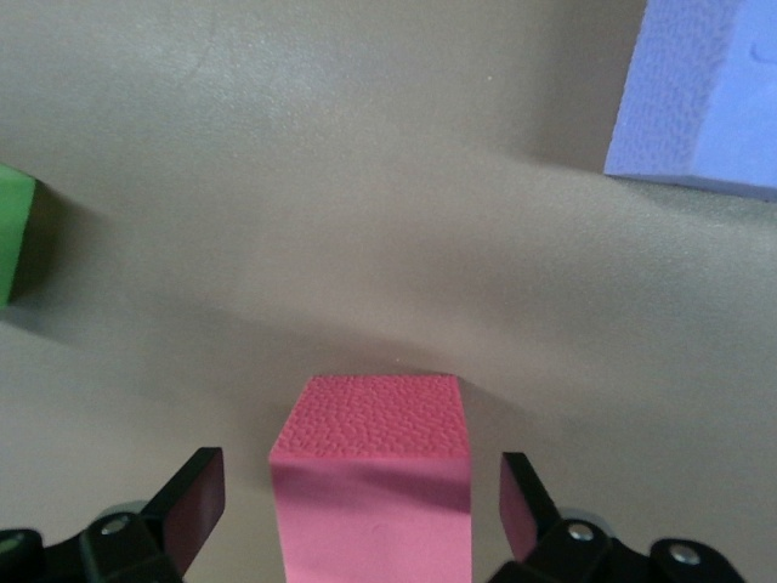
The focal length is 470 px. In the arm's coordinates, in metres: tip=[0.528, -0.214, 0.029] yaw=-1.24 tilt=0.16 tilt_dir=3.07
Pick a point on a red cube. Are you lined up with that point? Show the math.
Red cube: at (370, 480)
Where the gripper would land: (362, 474)
Gap right in the image: about 0.005 m
Gap up in the image: about 0.013 m
Image right, in the arm's axes = (cos(yaw), sin(yaw)) = (cos(-1.24), sin(-1.24)) = (0.325, -0.946)
Image up, in the arm's axes = (-sin(yaw), cos(yaw)) = (0.946, 0.325)
Move = gap right * image right + gap up * image up = 0.005 * (0.325, -0.946) + 0.013 * (0.946, 0.325) = (0.014, -0.001) m
Target = tip + move = (0.528, -0.214) + (0.014, -0.001) = (0.542, -0.215) m
Length of the move = sqrt(0.014^2 + (-0.001)^2) = 0.014 m
Lined up (within 0.02 m)? 0.014 < 0.02, so yes
